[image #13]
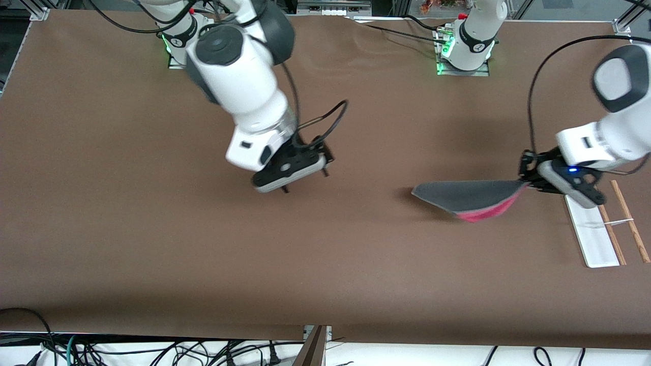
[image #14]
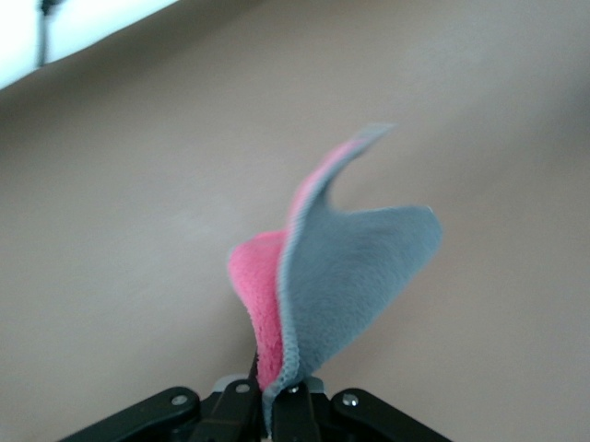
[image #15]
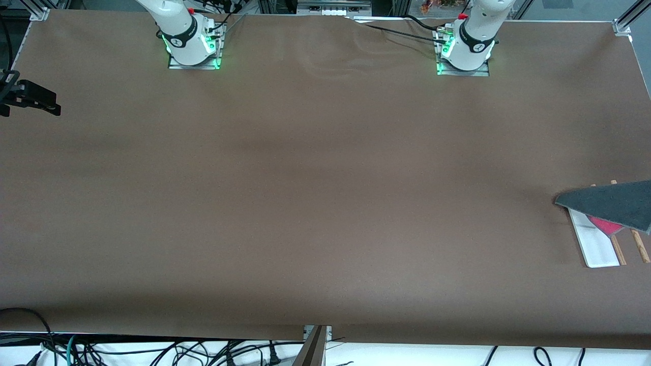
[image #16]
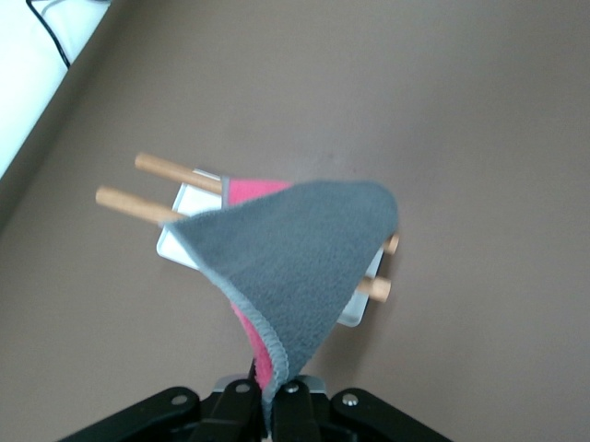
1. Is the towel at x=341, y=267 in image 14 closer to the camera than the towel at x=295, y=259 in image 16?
no
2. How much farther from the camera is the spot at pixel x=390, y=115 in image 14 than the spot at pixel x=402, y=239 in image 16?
12.0 centimetres
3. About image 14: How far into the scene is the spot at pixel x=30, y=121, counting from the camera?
42.8 centimetres
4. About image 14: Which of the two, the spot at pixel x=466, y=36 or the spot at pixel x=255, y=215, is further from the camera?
the spot at pixel x=466, y=36
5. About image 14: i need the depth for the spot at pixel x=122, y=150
44.3 centimetres
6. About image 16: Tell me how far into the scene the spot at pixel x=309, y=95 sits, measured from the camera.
42.1 centimetres
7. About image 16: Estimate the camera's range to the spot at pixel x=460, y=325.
36.6 centimetres
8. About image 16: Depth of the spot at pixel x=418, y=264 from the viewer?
38.0 centimetres
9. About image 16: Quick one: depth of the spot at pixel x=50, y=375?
39.7 centimetres
